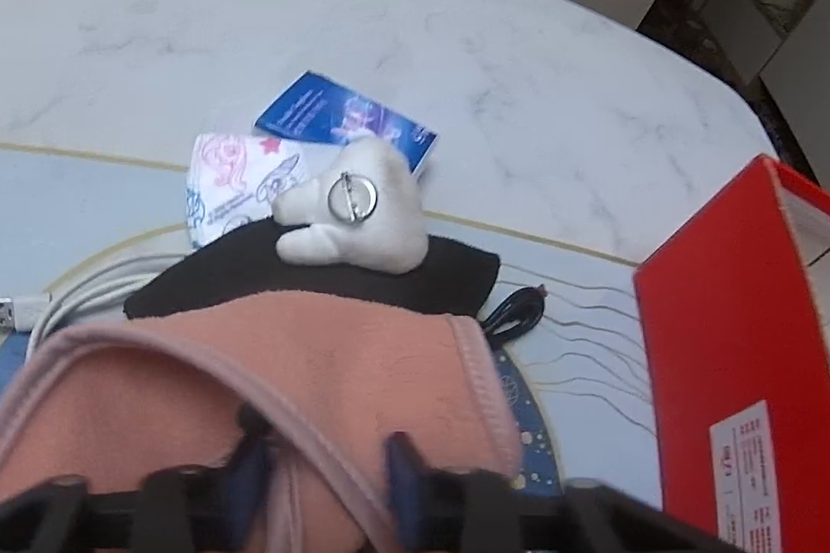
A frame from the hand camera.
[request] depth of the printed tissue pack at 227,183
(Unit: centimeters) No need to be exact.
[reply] 23 cm
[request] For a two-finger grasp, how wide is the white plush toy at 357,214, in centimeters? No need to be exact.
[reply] 6 cm
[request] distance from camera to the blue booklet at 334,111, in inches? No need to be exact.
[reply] 10 in
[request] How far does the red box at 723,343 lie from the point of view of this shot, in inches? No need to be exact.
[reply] 8 in
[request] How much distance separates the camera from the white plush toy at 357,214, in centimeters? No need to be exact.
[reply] 20 cm
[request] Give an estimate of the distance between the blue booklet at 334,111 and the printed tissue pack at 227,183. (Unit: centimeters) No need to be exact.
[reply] 6 cm
